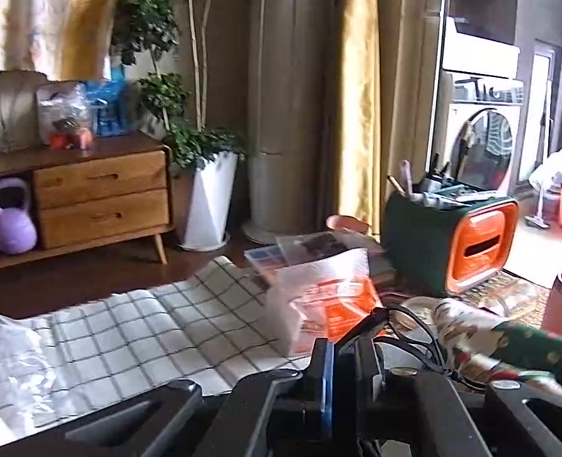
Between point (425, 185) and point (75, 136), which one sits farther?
point (75, 136)

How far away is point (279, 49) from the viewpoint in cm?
169.2

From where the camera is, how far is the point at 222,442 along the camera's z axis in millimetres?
67

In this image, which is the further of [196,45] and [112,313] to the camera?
[196,45]

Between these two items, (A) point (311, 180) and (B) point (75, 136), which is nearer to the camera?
(B) point (75, 136)

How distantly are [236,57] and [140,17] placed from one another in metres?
0.47

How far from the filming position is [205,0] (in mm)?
1650

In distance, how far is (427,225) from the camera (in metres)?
0.61

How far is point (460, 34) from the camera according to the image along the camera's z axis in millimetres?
1741

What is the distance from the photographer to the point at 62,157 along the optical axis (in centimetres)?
149.9

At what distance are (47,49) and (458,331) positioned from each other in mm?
1697

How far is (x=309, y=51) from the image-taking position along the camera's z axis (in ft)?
5.53

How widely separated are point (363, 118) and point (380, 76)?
0.627ft

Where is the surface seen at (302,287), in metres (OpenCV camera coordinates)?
(0.023, 0.065, 0.514)

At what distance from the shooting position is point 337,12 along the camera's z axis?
5.214ft

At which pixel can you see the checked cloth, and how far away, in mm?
(146, 328), 569 mm

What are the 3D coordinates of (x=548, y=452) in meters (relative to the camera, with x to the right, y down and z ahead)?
(0.039, 0.034, 0.056)

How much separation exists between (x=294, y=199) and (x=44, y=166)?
0.99m

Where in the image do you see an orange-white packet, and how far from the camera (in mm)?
(334, 284), 524 mm
